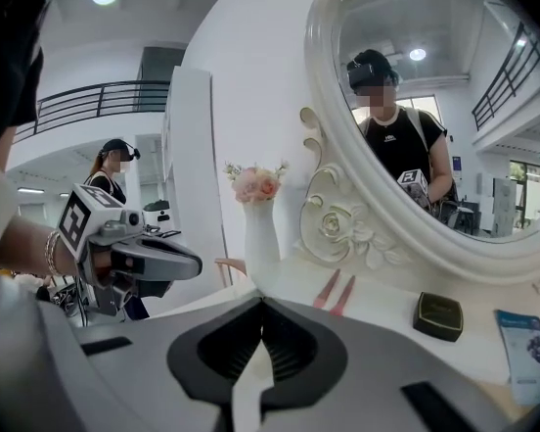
(1) How far does the point at (245,113) lie from the point of view of this shot?
1. 17.8 cm
2. 37.4 cm
3. 54.2 cm
4. 25.8 cm
Solution: 3.
(2) Of the two, the point at (313,219) and the point at (401,257), which one is farther back?
1. the point at (401,257)
2. the point at (313,219)
Solution: 2.
(3) I'd like the distance from the camera to the point at (394,198).
1. 33.2 cm
2. 63.2 cm
3. 17.4 cm
Solution: 3.
(4) For my depth test, please say which of the point at (264,126) and the point at (176,112) is the farther object.
1. the point at (264,126)
2. the point at (176,112)
Solution: 2.
(5) How far is the point at (264,126) away from the point at (401,257)?
1. 79.2 cm
2. 51.3 cm
3. 122.4 cm
Solution: 2.
